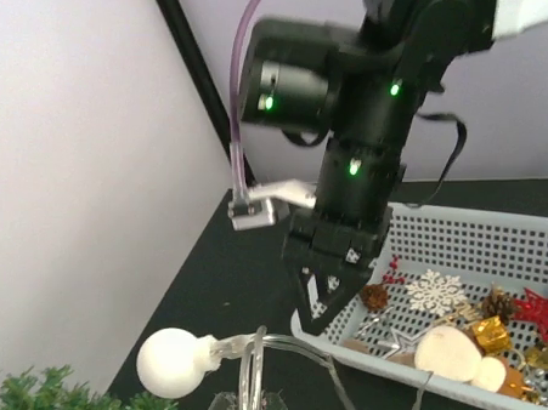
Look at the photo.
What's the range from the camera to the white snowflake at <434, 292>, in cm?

69.0 centimeters

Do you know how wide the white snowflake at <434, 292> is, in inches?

3.3 inches

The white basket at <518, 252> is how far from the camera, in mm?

629 millimeters

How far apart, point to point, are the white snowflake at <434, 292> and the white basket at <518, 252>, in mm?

122 millimeters

